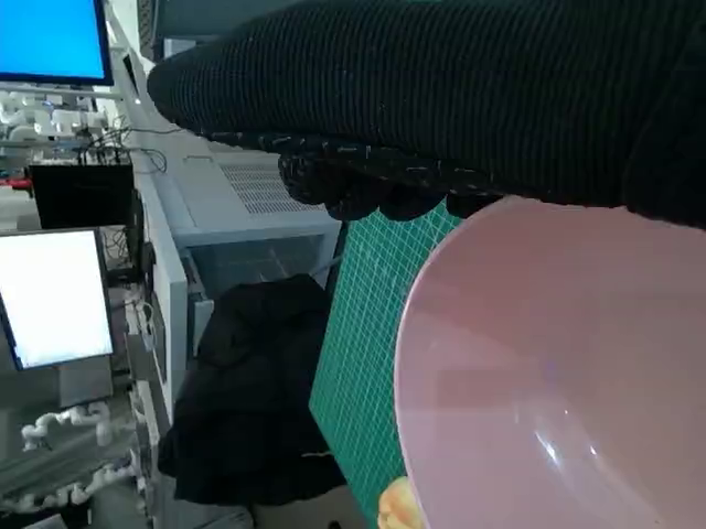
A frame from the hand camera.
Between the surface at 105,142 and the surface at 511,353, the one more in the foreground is the surface at 511,353.
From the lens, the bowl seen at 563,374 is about 0.16 m away.
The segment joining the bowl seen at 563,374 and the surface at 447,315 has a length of 0.05 m.
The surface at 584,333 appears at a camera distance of 0.15 m.
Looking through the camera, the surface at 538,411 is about 0.16 m away.
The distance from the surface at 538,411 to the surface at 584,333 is 0.04 m.
